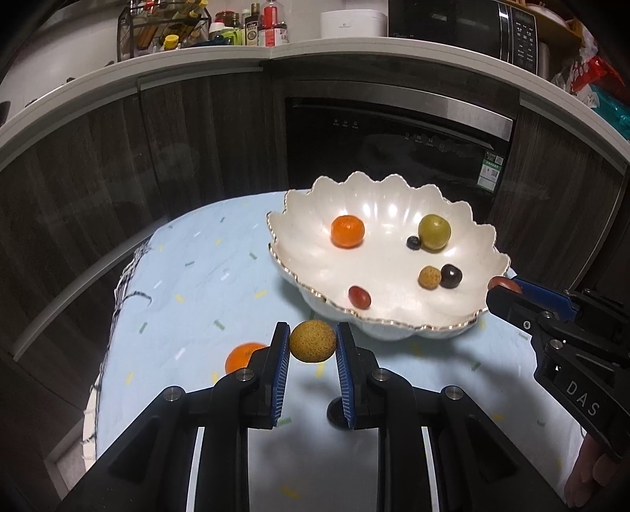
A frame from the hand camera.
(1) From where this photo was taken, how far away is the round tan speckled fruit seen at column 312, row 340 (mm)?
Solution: 109
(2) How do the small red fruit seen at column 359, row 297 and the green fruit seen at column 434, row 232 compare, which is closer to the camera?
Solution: small red fruit
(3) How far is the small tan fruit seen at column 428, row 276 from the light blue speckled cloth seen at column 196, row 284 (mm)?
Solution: 277
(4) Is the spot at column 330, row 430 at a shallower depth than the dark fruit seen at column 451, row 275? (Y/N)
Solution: Y
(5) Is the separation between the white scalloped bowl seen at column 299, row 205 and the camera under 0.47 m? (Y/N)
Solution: Y
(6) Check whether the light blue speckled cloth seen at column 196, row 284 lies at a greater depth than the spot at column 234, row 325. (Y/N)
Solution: Y
